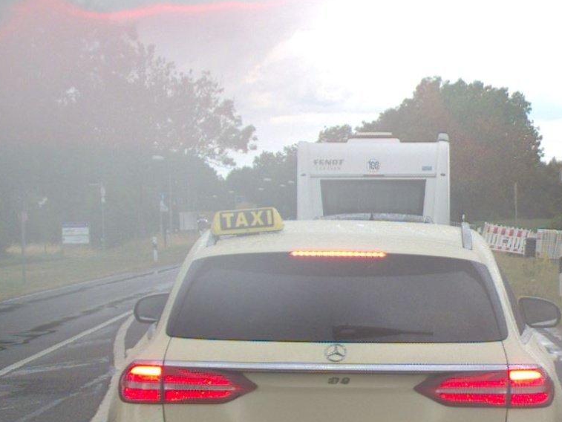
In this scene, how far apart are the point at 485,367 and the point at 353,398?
0.50 metres

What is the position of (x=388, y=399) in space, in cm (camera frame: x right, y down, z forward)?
(39, 68, 922)

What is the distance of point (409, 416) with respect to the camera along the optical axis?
30.4ft

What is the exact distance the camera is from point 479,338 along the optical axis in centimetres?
926

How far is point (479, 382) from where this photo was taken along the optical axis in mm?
9194

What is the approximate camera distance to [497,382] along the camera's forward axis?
30.1 feet

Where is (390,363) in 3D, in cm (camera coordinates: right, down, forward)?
(40, 55, 926)

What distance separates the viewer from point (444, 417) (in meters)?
9.21

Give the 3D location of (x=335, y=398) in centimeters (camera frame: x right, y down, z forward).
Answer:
(20, 68, 925)

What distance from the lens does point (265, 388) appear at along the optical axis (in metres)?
9.27

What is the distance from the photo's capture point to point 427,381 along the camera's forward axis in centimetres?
926

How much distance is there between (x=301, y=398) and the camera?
9297 millimetres

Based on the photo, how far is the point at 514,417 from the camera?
9143mm
